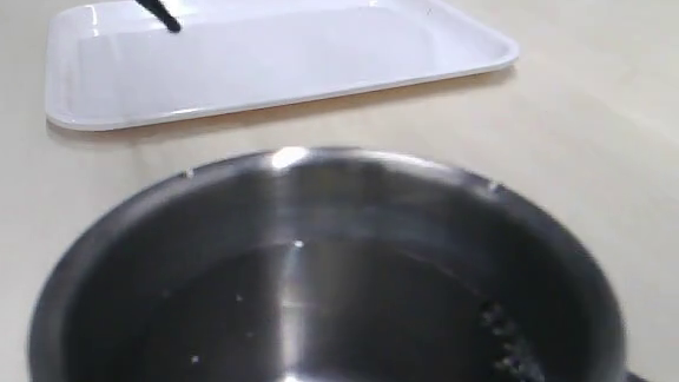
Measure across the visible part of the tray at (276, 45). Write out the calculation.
True size ≈ 26.3 cm
Opposite edges: (47, 73), (481, 24)
Apparent size = sqrt((481 - 47)^2 + (73 - 24)^2) = 437 px
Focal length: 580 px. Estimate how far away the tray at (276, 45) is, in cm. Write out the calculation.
Depth = focal length * true size / apparent size = 580 * 26.3 / 437 = 34.9 cm
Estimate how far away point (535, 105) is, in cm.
30.8
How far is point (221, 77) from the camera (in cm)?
33.7
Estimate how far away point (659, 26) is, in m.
0.413
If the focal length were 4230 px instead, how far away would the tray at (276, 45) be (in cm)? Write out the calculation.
Depth = focal length * true size / apparent size = 4230 * 26.3 / 437 = 254.6 cm
